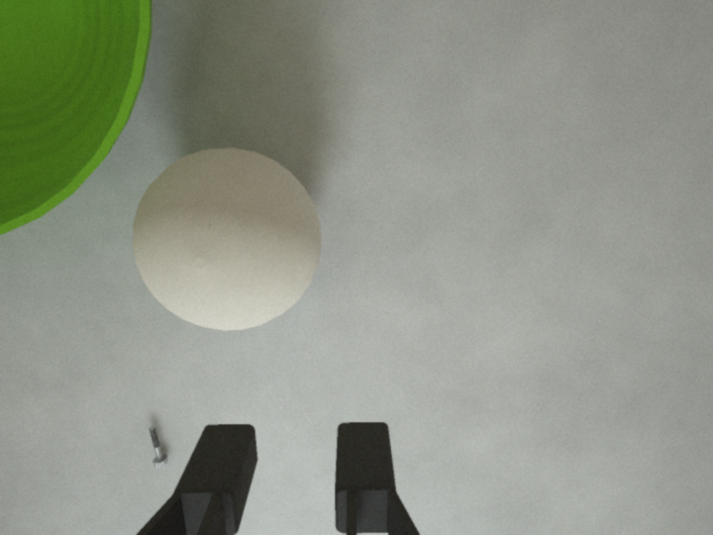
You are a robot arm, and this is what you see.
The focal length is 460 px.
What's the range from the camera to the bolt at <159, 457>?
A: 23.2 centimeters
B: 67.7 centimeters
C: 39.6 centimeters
A
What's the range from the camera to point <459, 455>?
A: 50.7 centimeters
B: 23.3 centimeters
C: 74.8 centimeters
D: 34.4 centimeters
B
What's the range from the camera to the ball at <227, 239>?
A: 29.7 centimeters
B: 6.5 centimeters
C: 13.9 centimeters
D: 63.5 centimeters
C
